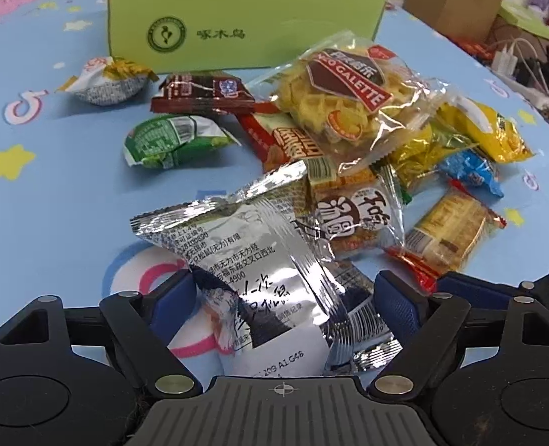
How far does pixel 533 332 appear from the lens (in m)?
0.08

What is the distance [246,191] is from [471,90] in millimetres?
427

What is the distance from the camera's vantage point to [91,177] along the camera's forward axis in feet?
0.75

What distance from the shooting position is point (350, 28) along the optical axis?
0.35 m

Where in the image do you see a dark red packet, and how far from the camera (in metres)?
[201,93], 0.248 metres

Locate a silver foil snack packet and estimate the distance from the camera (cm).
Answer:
(261, 270), 15.3 cm

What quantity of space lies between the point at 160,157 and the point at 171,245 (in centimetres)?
7.3

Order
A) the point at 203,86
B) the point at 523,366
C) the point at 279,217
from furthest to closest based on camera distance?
the point at 203,86 > the point at 279,217 > the point at 523,366

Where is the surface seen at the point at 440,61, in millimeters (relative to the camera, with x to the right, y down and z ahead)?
(261, -250, 502)

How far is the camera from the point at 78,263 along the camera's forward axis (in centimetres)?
18.8

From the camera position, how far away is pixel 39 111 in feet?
0.85

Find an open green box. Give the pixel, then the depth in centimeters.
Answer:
(241, 11), 30.0 centimeters

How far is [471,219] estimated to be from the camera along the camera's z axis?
23.2cm

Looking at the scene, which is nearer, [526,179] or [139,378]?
[139,378]

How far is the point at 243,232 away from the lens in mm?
164

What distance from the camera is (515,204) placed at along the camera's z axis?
29.9 cm

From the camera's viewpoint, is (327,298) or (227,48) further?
(227,48)

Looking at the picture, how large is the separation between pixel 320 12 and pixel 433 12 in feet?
2.47

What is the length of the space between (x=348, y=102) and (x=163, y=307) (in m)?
0.17

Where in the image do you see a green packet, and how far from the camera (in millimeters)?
[171, 141], 225 millimeters

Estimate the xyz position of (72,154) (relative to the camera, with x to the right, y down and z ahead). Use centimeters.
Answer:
(-14.6, -4.6, 23.7)

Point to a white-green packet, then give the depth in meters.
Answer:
[106, 81], 0.258 meters
